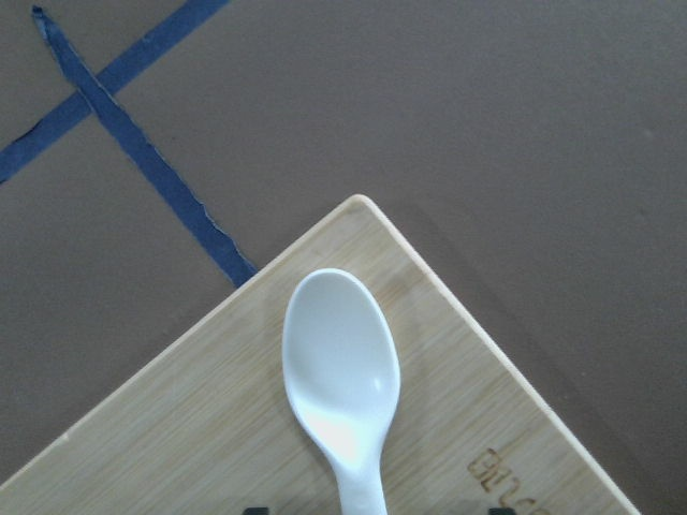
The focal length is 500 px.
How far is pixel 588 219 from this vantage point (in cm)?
17.2

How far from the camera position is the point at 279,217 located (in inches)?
6.89

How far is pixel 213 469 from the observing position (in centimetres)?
15.7

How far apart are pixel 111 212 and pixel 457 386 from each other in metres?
0.132

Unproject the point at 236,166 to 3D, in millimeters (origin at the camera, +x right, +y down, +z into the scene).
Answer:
(-38, -33, 177)

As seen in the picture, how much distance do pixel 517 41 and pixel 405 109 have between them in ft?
0.155

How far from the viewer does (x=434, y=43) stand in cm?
17.8

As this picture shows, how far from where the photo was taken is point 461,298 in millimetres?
171

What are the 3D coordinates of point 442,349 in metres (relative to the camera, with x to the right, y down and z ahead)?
(0.031, 0.028, 0.156)

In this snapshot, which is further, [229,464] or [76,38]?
[76,38]

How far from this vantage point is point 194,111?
17.9 cm

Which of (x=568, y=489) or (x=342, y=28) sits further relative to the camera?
(x=342, y=28)

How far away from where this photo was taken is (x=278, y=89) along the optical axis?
0.586 ft

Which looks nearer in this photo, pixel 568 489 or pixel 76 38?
pixel 568 489

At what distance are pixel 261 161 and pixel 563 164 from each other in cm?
10.6

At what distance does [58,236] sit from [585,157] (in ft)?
0.616

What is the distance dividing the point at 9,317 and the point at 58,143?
64mm

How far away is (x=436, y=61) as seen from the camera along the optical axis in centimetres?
17.8

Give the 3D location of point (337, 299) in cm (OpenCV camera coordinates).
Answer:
(-0.2, 1.2, 15.0)

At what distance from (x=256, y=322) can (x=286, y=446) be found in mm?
40

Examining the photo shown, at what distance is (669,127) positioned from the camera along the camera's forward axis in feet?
0.571
